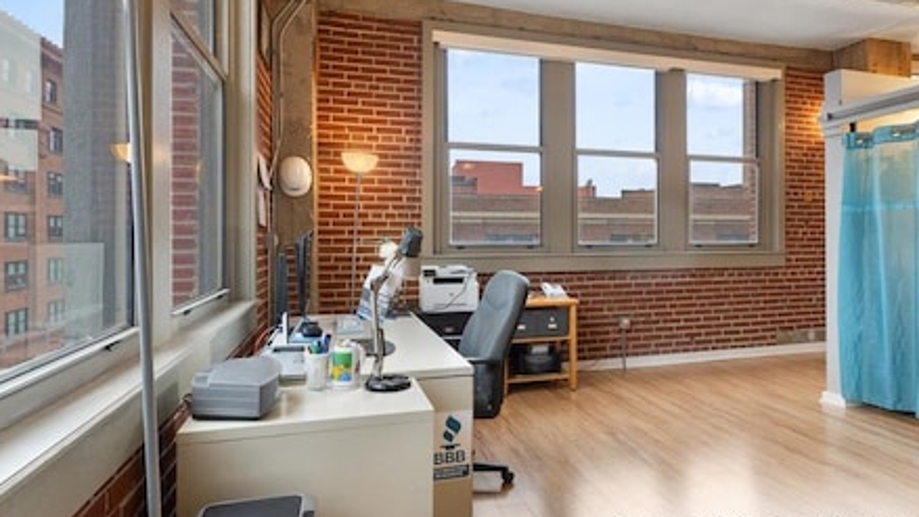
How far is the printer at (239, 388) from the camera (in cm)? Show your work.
Edges: (190, 388), (279, 388)
True size ≈ 23.2 cm
Apparent size = 279 − 190 = 89 px
Focal length ≈ 580 px
Depth = focal length × true size ÷ apparent size = 580 × 23.2 ÷ 89 = 151.2 cm
